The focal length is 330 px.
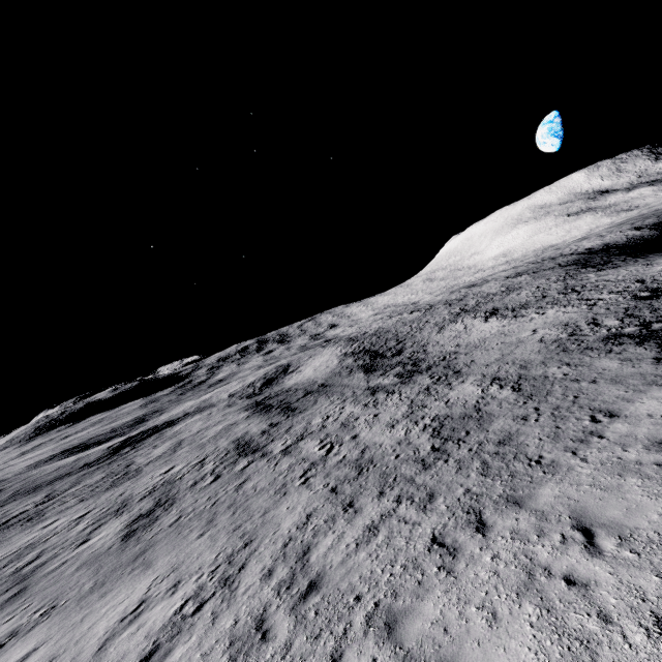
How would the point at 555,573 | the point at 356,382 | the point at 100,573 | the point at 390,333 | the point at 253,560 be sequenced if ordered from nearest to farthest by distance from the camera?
the point at 555,573, the point at 253,560, the point at 100,573, the point at 356,382, the point at 390,333

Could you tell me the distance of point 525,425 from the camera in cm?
1230

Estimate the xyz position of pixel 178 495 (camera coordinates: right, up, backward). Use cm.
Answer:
(-902, -975, -1956)

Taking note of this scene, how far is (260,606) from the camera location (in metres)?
7.79

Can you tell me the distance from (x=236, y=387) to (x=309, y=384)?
27119 millimetres

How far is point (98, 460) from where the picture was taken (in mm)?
40594

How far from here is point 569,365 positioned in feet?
59.6

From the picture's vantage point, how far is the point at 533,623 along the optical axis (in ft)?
15.7

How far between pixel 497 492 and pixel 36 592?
61.8 ft

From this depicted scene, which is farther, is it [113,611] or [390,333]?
[390,333]

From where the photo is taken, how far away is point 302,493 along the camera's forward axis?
1362cm

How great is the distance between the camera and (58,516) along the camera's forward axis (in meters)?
24.2

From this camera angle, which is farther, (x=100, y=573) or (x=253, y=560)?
(x=100, y=573)

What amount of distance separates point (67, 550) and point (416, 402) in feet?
68.1

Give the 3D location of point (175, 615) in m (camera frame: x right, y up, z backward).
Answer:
(-4.11, -7.53, -8.74)

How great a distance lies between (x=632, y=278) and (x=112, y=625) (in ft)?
166

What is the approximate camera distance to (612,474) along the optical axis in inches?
298

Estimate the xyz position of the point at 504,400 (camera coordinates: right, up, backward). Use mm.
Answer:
(8391, -3382, -16031)

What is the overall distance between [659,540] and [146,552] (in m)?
16.5

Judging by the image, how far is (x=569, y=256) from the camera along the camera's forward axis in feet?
244

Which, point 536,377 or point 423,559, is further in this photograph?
point 536,377

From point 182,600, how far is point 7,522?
29.7 m

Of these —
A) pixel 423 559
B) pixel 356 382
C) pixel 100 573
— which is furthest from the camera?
pixel 356 382
